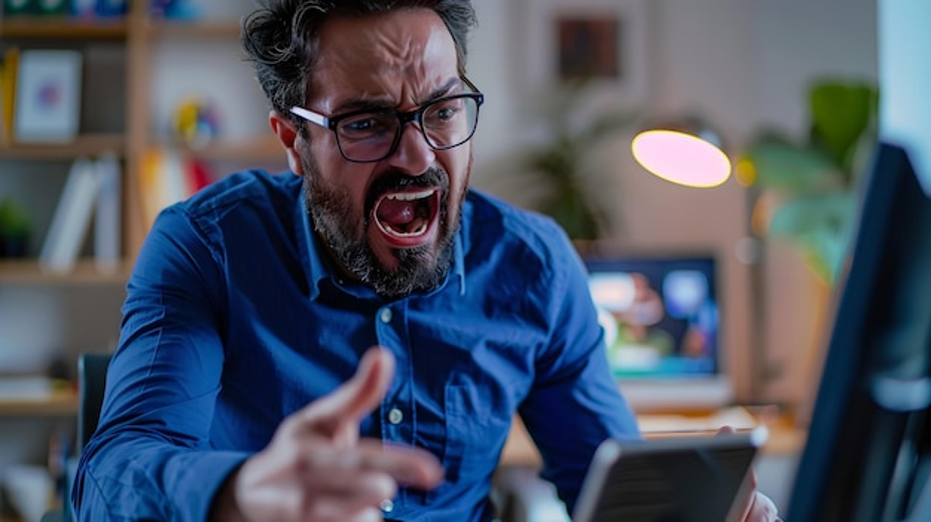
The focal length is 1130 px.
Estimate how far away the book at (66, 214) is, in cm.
365.8
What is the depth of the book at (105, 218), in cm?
366.6
